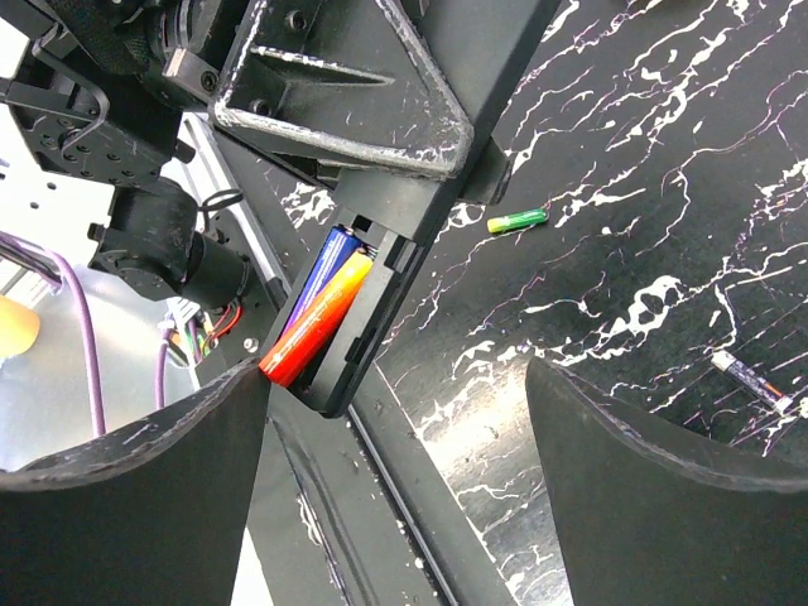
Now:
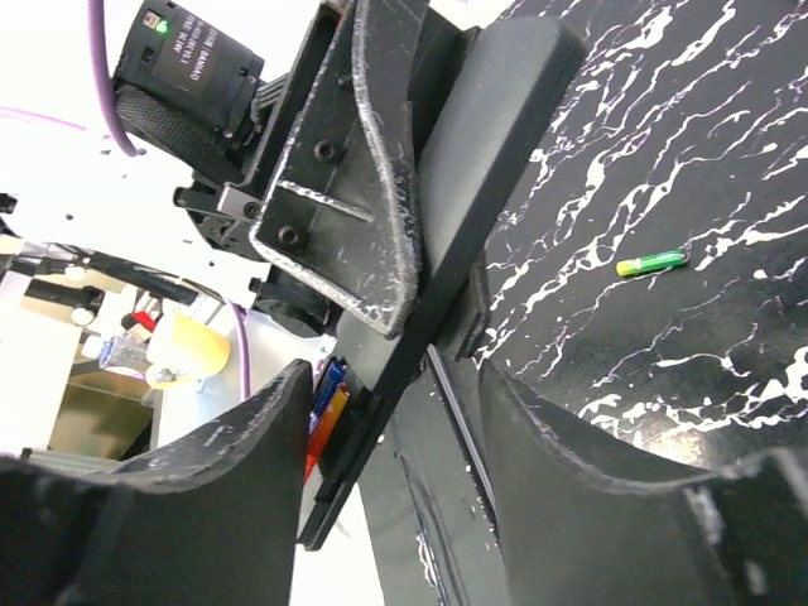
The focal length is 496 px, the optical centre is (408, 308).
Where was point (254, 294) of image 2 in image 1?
[95, 244]
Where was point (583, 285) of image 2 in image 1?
[456, 242]
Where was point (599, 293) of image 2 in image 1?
[470, 249]
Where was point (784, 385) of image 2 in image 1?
[627, 322]
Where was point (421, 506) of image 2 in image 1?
[299, 469]
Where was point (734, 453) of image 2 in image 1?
[591, 383]
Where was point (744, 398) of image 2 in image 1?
[597, 335]
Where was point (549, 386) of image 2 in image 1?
[427, 338]
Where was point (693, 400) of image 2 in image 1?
[557, 340]
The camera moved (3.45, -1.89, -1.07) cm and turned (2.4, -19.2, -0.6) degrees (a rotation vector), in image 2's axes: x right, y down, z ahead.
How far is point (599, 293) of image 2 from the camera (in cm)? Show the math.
Match in image 1: (470, 249)
Lens distortion: small
Without the rotation = (470, 249) rotated by (-2.4, 19.2, 0.6) degrees = (653, 267)
Disparity in x = 653 − 599 = 54 px
Pixels from centre = 653 − 408 = 245 px
Depth = (focal length × move right − pixels from centre × move ahead) ÷ disparity = (496 × 3.45 − 245 × (-1.07)) ÷ 54 = (1711.2 − (-262.15)) ÷ 54 = 1973.35 ÷ 54 = 36.5 cm
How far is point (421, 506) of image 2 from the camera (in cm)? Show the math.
Match in image 1: (299, 469)
Lens distortion: small
Without the rotation = (299, 469) rotated by (-2.4, 19.2, 0.6) degrees = (465, 489)
Disparity in x = 465 − 421 = 44 px
Pixels from centre = 465 − 408 = 57 px
Depth = (focal length × move right − pixels from centre × move ahead) ÷ disparity = (496 × 3.45 − 57 × (-1.07)) ÷ 44 = (1711.2 − (-60.99)) ÷ 44 = 1772.19 ÷ 44 = 40.3 cm
